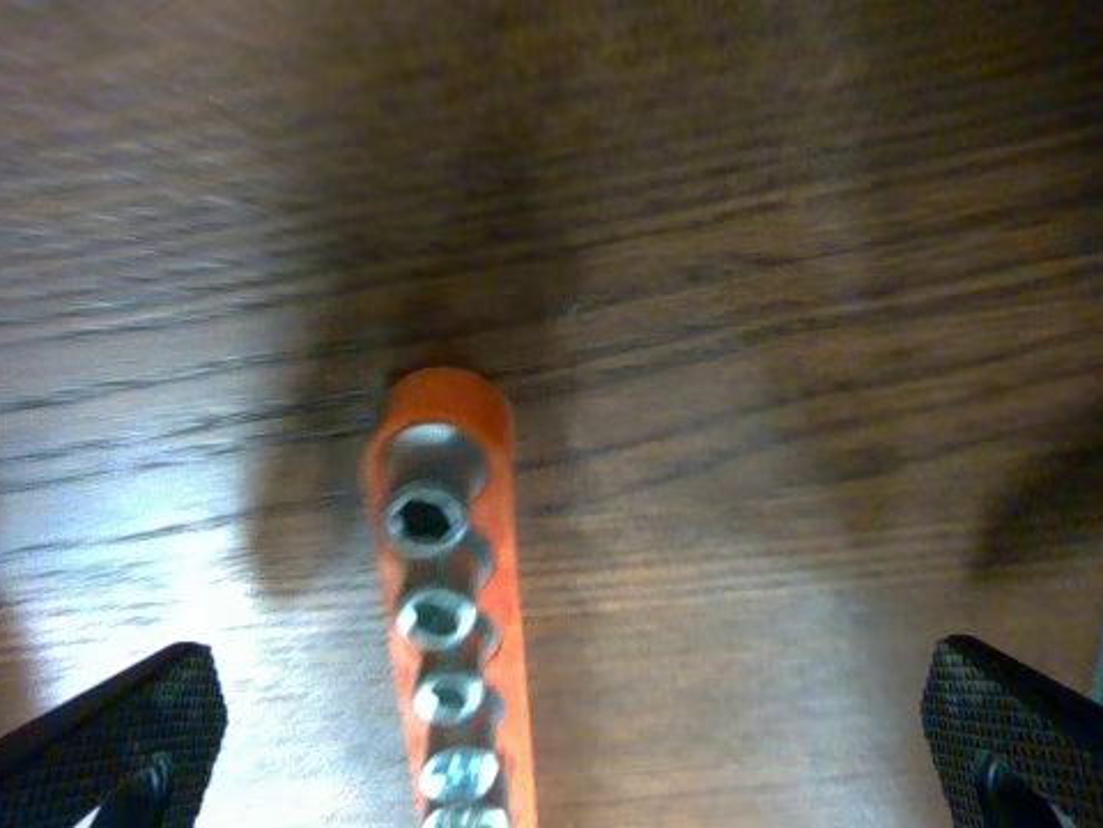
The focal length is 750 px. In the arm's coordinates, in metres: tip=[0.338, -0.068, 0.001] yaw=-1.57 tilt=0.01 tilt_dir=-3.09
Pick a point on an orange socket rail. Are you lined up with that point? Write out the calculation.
Orange socket rail: at (446, 403)
Spot straight below the gripper: (571, 614)
Gap right in the image ≈ -0.013 m
Gap up in the image ≈ 0.037 m
Image right, in the arm's axes = (cos(yaw), sin(yaw)) = (cos(-1.57), sin(-1.57)) = (0.001, -1.000)
Image up, in the arm's axes = (-sin(yaw), cos(yaw)) = (1.000, 0.001)
Move = gap right × image right + gap up × image up = -0.013 × (0.001, -1.000) + 0.037 × (1.000, 0.001) = (0.037, 0.013) m
New position = tip + move = (0.338, -0.068) + (0.037, 0.013) = (0.375, -0.055) m
Distance to move = √(0.037² + 0.013²) = 0.039 m
Lined up (within 0.02 m)? 0.039 ≥ 0.02, so no
